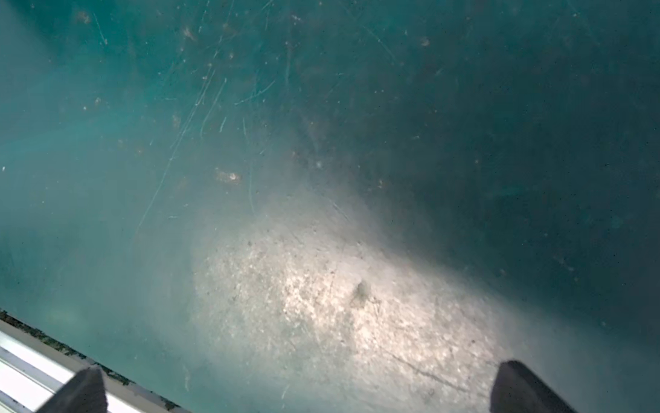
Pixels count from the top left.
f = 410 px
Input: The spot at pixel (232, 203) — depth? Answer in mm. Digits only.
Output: 207
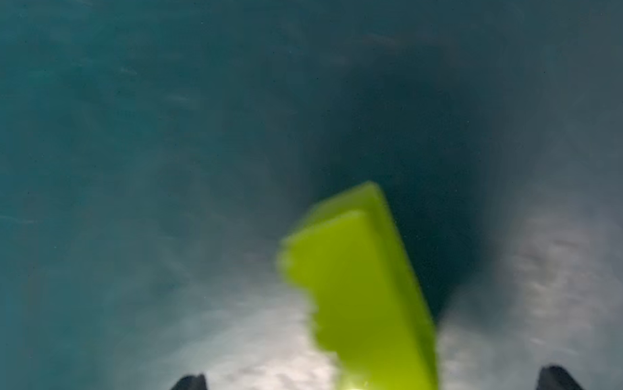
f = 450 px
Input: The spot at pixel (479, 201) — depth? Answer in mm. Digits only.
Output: 125
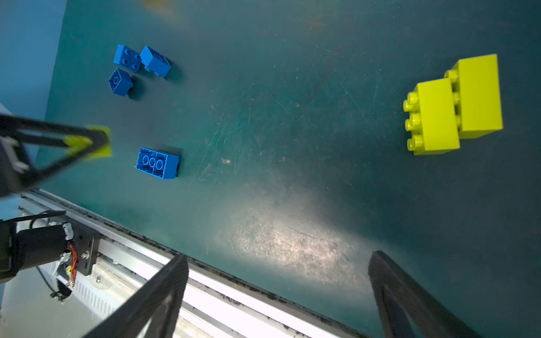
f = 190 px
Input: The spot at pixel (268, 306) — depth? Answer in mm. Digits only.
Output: 199
